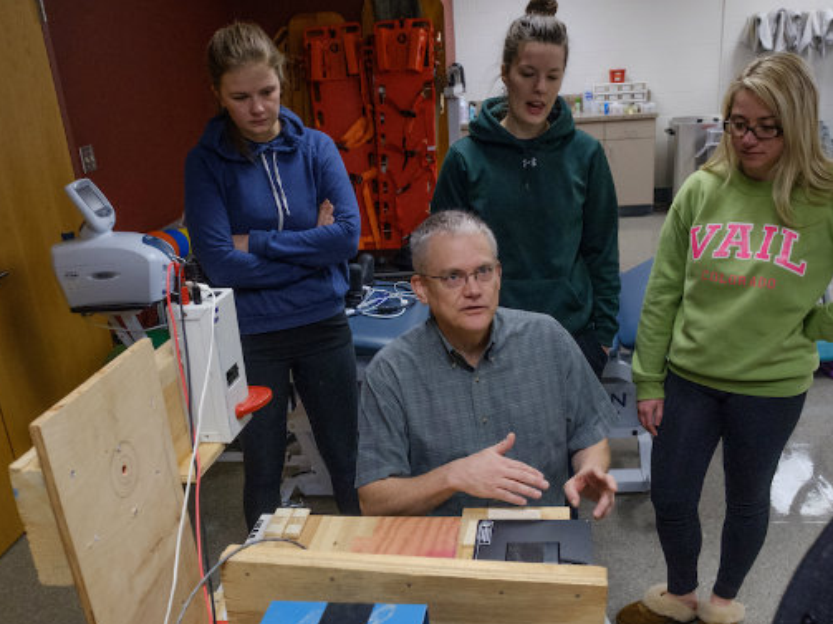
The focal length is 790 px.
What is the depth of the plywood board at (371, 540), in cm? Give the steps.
Edge pixels: (301, 536), (459, 538)
True span ~ 28.0 cm
Span in pixels = sqrt((459 - 301)**2 + (538 - 536)**2) = 158 px
Distance from the camera = focal length * true span / span in pixels = 790 * 28.0 / 158 = 140.0 cm
